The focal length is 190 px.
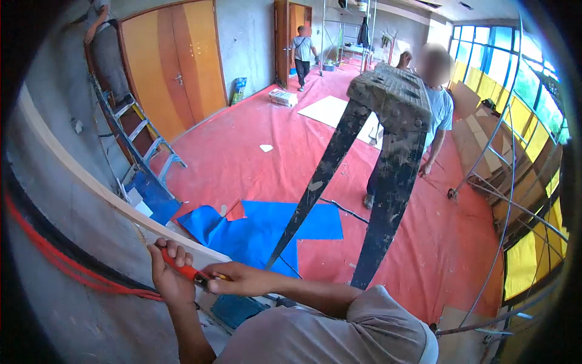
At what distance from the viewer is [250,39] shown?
2873 mm

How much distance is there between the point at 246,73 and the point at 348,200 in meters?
3.128

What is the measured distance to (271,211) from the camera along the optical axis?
180.4 centimetres

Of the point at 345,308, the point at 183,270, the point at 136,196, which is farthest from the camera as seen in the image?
the point at 136,196

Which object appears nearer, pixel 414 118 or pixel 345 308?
pixel 414 118

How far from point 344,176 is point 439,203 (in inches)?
55.09

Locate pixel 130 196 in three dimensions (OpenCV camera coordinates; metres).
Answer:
(-1.799, 0.138, 1.531)

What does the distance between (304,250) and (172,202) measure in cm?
156.7

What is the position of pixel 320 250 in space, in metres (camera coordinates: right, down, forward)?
(0.265, 0.580, 1.556)

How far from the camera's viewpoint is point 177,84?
2.188 m

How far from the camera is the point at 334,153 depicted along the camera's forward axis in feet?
1.180

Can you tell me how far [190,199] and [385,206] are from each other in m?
2.036

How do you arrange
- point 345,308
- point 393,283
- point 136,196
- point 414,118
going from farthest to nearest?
point 136,196
point 393,283
point 345,308
point 414,118

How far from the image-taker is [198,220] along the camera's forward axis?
1655mm

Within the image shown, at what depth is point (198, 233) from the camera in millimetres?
1572

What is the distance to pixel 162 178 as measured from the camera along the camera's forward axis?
1.717 meters

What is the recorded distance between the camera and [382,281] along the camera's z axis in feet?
4.332

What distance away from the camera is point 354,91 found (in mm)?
256

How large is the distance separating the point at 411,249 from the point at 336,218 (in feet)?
2.839

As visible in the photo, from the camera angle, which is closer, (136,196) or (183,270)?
(183,270)

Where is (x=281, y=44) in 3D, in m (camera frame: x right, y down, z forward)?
(-0.197, -3.014, 3.207)

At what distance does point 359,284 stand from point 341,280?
2.688 feet

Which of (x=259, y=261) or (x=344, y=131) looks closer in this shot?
(x=344, y=131)
